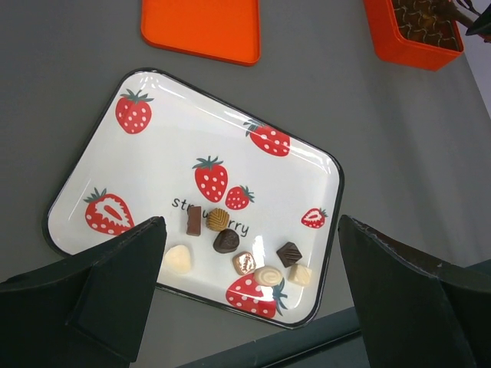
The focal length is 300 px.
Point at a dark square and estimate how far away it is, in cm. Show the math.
Location: (289, 253)
Edges: (283, 245), (294, 264)
Apparent size = sqrt((294 - 283)**2 + (264 - 245)**2) = 22 px
Actual size ~ 3.0 cm
Depth = focal length * actual size / apparent size = 300 * 3.0 / 22 = 40.9 cm
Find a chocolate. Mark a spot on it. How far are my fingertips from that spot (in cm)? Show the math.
Where the fingertips would meet: at (251, 223), depth ~ 14.9 cm
Chocolate: at (244, 263), depth ~ 38.6 cm
Forward = object depth - fingertip depth = 38.6 - 14.9 = 23.7 cm
Right of the fingertips ~ -0.7 cm
Down from the fingertips ~ 8.2 cm
Total distance = sqrt(forward**2 + right**2 + down**2) = sqrt(23.7**2 + (-0.7)**2 + 8.2**2) = 25.1 cm
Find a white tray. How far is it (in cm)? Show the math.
Location: (176, 130)
Edges: (83, 151), (332, 242)
Apparent size = sqrt((332 - 83)**2 + (242 - 151)**2) = 265 px
Actual size ~ 35.3 cm
Depth = focal length * actual size / apparent size = 300 * 35.3 / 265 = 40.0 cm
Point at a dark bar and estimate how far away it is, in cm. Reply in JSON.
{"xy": [193, 220], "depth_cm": 37.5}
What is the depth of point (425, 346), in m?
0.075
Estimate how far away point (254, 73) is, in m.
0.483
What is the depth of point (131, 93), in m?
0.396
